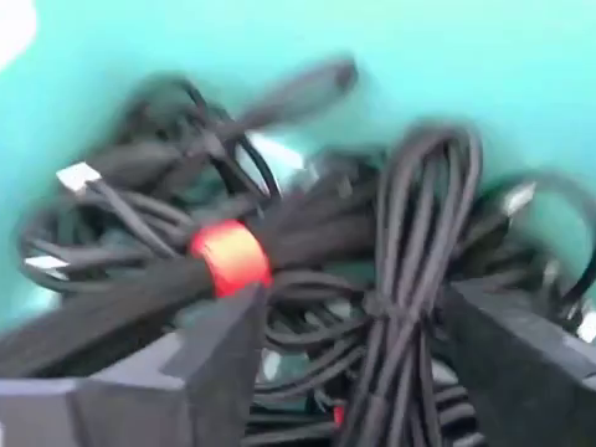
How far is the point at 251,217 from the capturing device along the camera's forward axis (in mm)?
147

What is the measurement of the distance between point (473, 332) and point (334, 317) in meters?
0.06

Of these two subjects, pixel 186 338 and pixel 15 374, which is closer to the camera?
pixel 186 338

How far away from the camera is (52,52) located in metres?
0.15

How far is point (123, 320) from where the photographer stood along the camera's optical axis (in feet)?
0.39

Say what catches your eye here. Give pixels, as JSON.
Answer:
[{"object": "red tie", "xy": [227, 256]}]

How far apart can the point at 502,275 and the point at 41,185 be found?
0.598 feet

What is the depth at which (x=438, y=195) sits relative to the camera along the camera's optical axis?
5.42 inches

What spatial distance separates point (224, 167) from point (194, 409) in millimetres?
118

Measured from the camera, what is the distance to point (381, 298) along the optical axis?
5.02 inches

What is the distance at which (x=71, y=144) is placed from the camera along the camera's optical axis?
0.17 m

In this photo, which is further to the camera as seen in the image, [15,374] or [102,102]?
[102,102]

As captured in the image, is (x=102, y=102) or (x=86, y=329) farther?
(x=102, y=102)

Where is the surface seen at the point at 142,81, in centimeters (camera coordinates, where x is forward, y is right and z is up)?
(17.5, -6.6, 6.0)

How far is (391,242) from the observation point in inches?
5.23

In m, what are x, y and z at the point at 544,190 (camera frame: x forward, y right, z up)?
(0.144, 0.092, 0.012)

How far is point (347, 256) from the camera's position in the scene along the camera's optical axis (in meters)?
0.15

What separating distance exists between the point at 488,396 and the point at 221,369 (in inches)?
2.13
